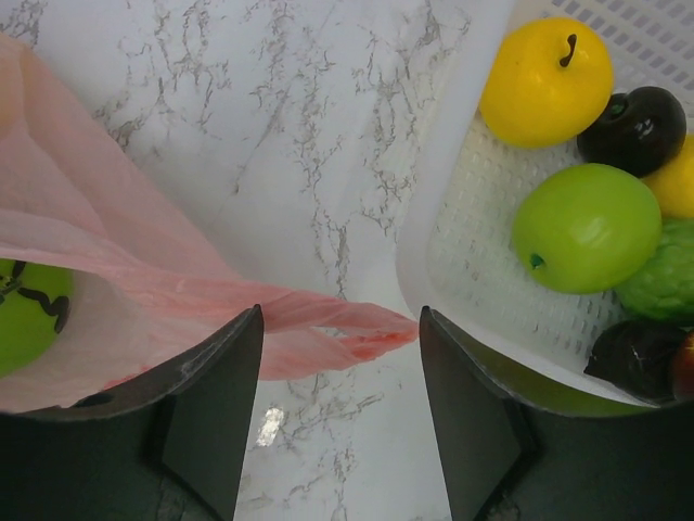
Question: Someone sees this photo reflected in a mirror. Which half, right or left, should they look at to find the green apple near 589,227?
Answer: Left.

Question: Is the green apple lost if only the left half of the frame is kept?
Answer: Yes.

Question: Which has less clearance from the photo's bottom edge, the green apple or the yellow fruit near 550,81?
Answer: The green apple.

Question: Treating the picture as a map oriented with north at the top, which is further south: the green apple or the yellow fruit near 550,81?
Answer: The green apple.

